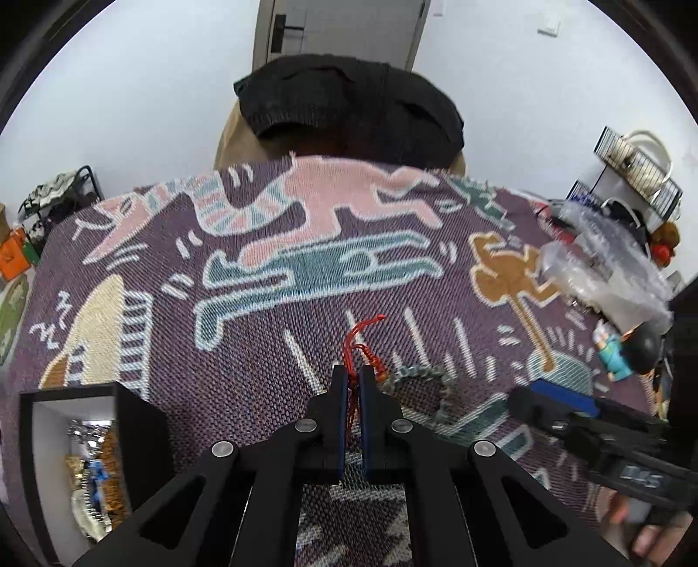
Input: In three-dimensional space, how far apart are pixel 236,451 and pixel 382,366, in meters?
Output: 0.129 meters.
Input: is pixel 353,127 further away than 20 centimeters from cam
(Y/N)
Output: Y.
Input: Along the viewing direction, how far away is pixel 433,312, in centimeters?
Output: 22.0 centimeters.
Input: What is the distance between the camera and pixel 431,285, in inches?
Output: 9.4 inches.
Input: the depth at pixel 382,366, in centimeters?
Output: 18.2 centimeters.
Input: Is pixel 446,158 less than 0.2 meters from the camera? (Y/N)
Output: N.
